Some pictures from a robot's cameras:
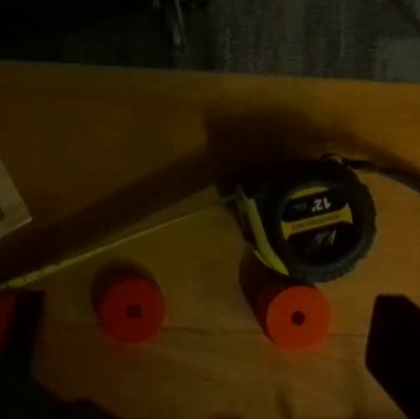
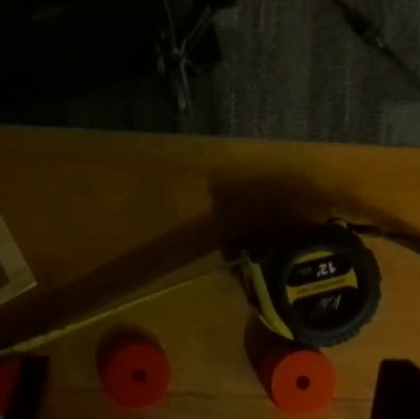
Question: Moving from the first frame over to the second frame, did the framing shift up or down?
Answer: Up

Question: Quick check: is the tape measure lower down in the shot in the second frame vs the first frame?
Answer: Yes

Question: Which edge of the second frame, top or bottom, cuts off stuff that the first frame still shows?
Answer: Bottom

